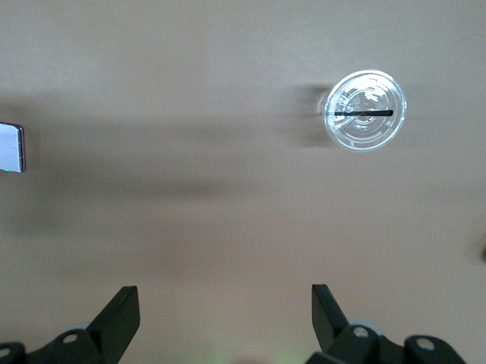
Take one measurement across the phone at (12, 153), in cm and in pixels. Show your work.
Actual span ≈ 8.8 cm
Edge pixels: (12, 123), (12, 171)
Apparent span = 171 − 123 = 48 px
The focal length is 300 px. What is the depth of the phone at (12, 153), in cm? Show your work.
Distance = focal length × actual span ÷ apparent span = 300 × 8.8 ÷ 48 = 55.0 cm
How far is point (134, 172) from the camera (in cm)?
53.6
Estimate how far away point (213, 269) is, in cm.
58.8
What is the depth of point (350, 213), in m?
0.54
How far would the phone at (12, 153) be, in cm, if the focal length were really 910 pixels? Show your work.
Distance = focal length × actual span ÷ apparent span = 910 × 8.8 ÷ 48 = 166.8 cm
